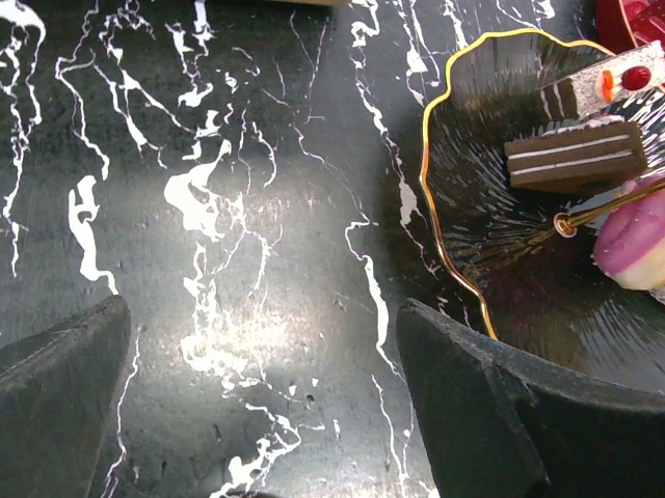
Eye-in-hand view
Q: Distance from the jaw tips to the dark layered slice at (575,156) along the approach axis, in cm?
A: 13.5 centimeters
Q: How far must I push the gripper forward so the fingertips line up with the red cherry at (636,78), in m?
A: 0.162 meters
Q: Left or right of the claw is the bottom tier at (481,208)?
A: Right
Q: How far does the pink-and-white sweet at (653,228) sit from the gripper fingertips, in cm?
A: 22.2 centimeters
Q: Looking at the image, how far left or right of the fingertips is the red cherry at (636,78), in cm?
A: Right by 21.6 centimeters
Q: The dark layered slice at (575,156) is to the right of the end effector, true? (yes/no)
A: Yes
